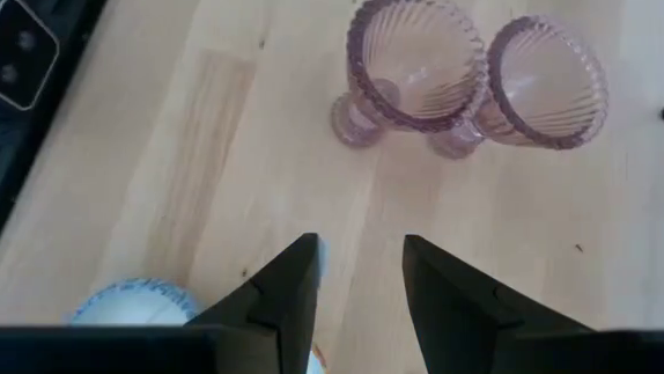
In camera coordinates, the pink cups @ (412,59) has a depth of 0.177 meters.
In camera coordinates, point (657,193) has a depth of 0.309 meters.
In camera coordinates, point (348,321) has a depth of 0.228 meters.
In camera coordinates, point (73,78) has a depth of 0.212 meters.
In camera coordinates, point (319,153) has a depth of 0.241 meters.
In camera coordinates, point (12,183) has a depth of 0.194 meters.
